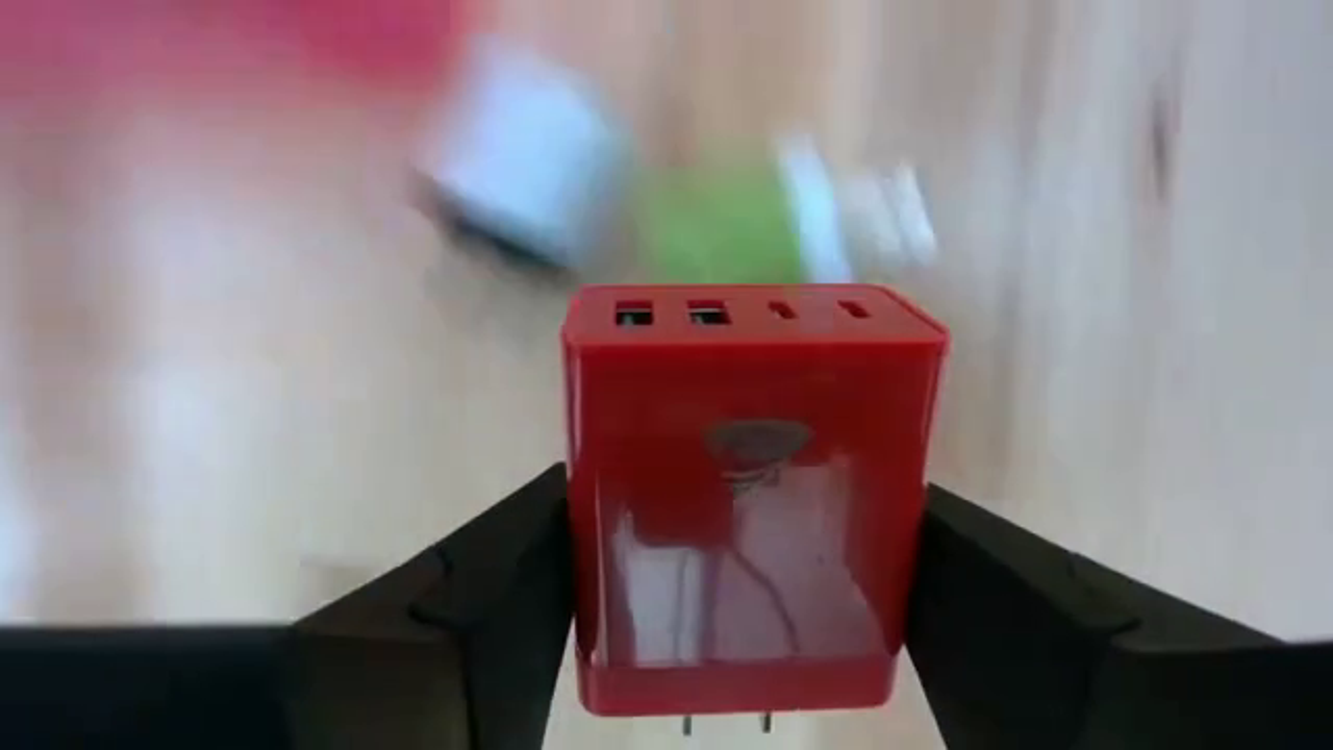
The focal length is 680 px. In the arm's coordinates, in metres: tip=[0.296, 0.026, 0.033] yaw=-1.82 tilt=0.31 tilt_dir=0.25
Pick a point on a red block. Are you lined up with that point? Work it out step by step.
Red block: pixel (750, 501)
Going straight down, the gripper lands at: (733, 493)
Gap right in the image ~ 0.004 m
Gap up in the image ~ 0.006 m
Image right, in the arm's axes = (cos(yaw), sin(yaw)) = (cos(-1.82), sin(-1.82)) = (-0.247, -0.969)
Image up, in the arm's axes = (-sin(yaw), cos(yaw)) = (0.969, -0.247)
Move = gap right * image right + gap up * image up = 0.004 * (-0.247, -0.969) + 0.006 * (0.969, -0.247) = (0.005, -0.005) m
New position = tip + move = (0.296, 0.026) + (0.005, -0.005) = (0.301, 0.021) m
Distance to move = sqrt(0.005**2 + (-0.005)**2) = 0.007 m
Lined up (within 0.02 m)? 0.007 < 0.02, so yes
